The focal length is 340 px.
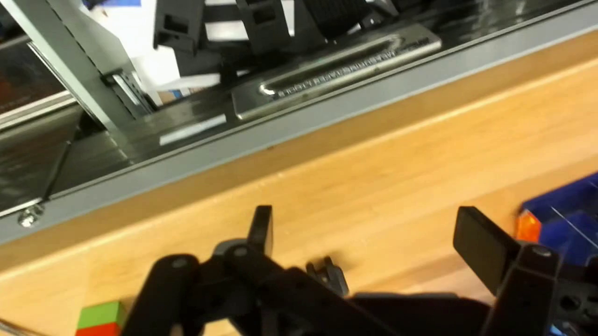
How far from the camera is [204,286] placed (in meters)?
0.109

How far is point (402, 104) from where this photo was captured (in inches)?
10.76

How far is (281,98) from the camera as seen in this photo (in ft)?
1.062

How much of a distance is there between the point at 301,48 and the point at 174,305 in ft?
1.296

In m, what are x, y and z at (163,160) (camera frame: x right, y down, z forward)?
(-0.123, -0.008, 0.307)

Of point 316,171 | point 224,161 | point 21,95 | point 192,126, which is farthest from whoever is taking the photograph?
point 21,95

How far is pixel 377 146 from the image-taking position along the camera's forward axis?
0.258 metres

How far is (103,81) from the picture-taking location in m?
0.403

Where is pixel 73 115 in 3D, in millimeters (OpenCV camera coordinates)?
(-278, -66, 419)

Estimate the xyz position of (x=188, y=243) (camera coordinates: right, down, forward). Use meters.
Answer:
(-0.092, 0.061, 0.282)

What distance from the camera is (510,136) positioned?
284 millimetres

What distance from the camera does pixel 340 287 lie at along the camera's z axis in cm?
34.0

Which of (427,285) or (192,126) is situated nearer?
(192,126)

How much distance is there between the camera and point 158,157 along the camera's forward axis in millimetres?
313

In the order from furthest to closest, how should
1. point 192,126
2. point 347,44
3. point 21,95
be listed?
point 21,95, point 347,44, point 192,126

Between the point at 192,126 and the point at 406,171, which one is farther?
the point at 192,126

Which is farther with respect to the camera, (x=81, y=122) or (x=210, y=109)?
(x=81, y=122)

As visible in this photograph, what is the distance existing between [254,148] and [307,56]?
15.5 centimetres

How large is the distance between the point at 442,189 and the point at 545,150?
0.319ft

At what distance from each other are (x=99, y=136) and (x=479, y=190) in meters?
0.399

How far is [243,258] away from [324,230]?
20.6 centimetres

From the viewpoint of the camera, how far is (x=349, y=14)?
1.379 feet

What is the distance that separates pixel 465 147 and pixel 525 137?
2.23 inches
